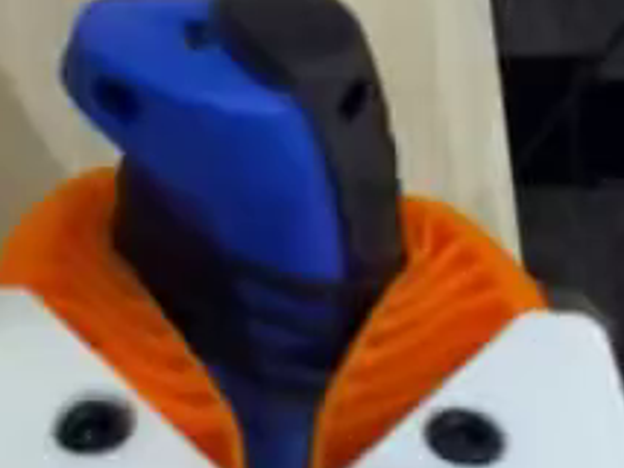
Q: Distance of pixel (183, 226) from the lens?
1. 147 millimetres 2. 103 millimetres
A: 1
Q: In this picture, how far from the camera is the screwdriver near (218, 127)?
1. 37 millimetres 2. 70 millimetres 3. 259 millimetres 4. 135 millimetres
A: 4
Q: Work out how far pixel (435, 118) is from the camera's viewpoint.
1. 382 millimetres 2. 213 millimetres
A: 1
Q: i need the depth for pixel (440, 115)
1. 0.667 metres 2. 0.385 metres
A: 2
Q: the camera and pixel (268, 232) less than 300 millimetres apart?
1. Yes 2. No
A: 1
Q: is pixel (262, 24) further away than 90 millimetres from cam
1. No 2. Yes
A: 2
